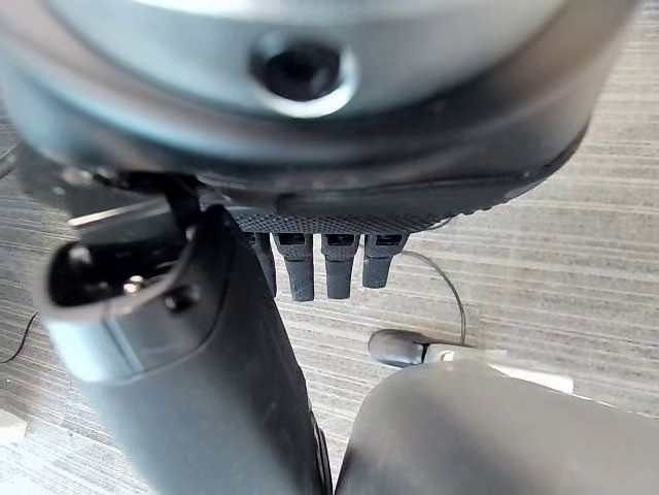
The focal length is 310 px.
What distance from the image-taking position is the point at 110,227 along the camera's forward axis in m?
0.047

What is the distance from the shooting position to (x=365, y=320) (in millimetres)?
644

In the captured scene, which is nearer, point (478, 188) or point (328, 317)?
point (478, 188)

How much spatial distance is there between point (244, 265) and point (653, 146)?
29.18 inches

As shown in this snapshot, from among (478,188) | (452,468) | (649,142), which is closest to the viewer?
(478,188)

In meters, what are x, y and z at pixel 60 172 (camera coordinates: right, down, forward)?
(-0.040, -0.013, 0.046)

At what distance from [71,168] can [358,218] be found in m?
0.055

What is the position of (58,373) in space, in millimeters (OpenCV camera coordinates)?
(-957, 405, 1094)

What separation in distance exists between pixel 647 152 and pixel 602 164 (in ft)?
0.221

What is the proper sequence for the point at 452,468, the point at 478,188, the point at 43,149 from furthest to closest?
the point at 452,468 > the point at 478,188 > the point at 43,149

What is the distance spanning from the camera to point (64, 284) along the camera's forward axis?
0.047 metres

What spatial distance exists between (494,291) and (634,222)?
246mm

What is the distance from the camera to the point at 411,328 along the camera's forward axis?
0.616m

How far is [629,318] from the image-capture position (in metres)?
0.507

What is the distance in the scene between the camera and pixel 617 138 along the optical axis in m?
0.526

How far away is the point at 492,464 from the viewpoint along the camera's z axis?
0.105 metres

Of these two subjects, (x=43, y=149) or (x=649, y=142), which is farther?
(x=649, y=142)

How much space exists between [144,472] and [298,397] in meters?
0.033

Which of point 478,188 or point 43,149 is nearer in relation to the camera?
point 43,149

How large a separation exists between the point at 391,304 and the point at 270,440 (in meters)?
0.584

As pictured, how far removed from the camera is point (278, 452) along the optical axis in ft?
0.220

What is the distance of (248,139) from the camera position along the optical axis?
0.161ft

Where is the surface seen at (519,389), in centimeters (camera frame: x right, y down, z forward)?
(9.6, 6.5, 15.6)
